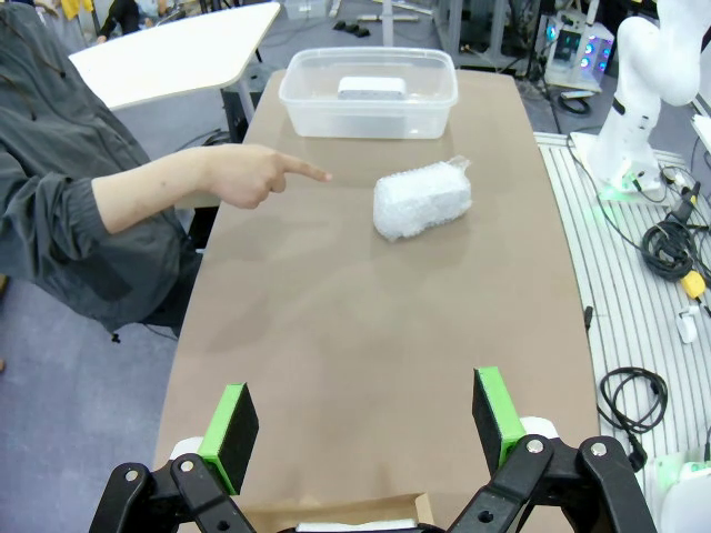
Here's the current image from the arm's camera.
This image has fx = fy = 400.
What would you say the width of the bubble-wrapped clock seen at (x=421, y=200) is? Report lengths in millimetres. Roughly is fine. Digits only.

91

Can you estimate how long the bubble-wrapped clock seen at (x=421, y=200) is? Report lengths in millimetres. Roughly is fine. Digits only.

154

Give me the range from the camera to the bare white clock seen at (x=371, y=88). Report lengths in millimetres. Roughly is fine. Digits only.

728

